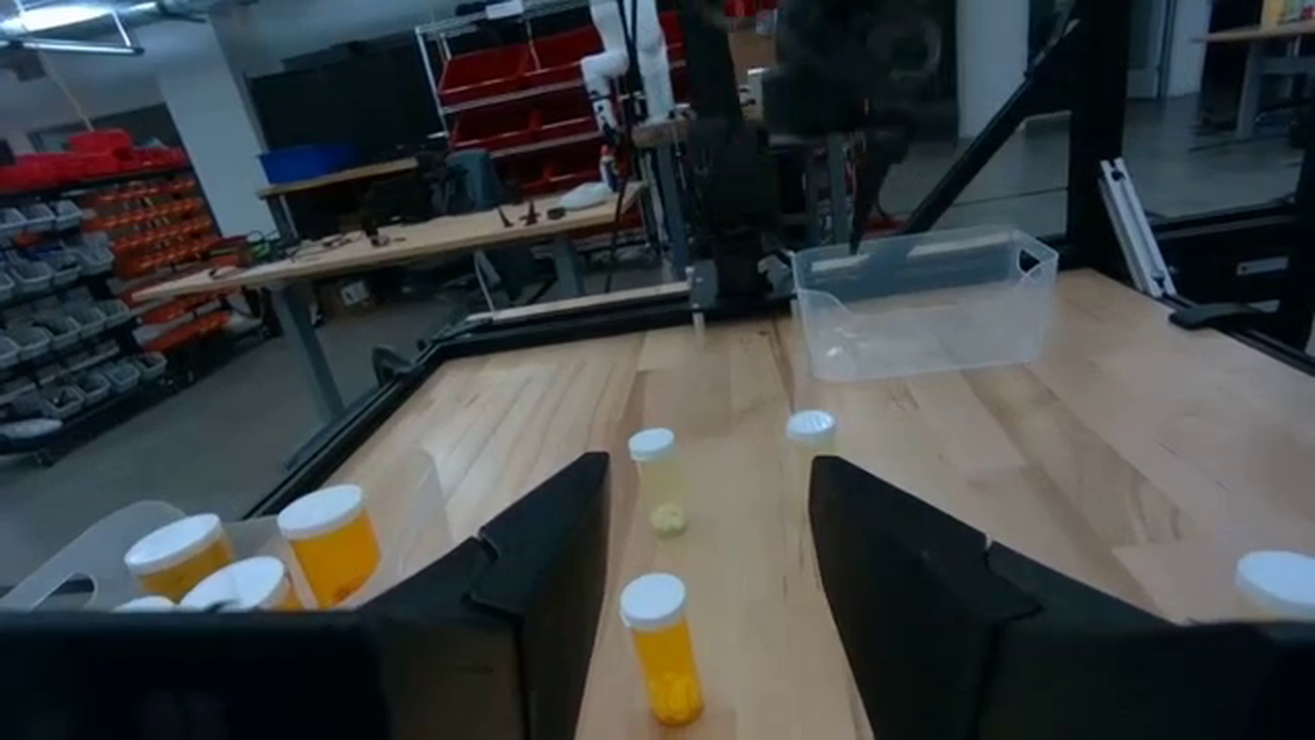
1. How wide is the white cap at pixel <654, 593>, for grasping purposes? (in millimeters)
About 26 millimeters, judging by the image.
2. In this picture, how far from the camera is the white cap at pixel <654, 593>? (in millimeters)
Its depth is about 268 millimeters.
